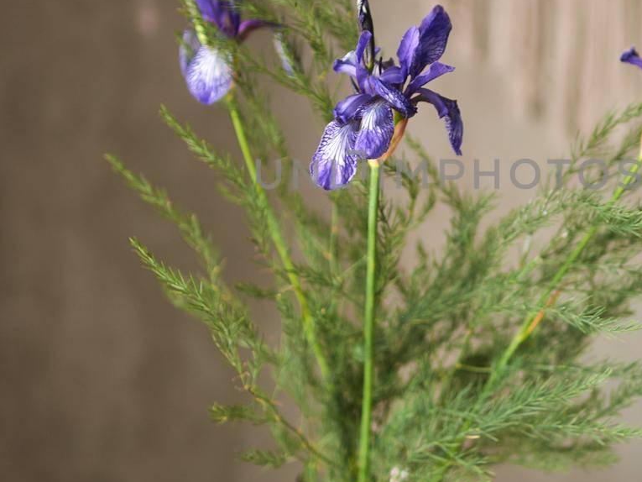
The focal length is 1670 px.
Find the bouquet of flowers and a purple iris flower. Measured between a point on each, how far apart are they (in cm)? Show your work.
Bouquet of flowers: pixel (412, 308), depth ~ 89.3 cm
Purple iris flower: pixel (385, 96), depth ~ 78.0 cm
Gap across the image ~ 10.9 cm
Depth gap = 89.3 - 78.0 = 11.3 cm
Distance = sqrt(gap across the image**2 + depth gap**2) = sqrt(10.9**2 + 11.3**2) = 15.7 cm
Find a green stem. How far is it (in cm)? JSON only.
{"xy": [367, 420], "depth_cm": 87.5}
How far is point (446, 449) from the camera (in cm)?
85.6
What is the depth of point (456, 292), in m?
0.88
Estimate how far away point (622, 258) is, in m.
0.89
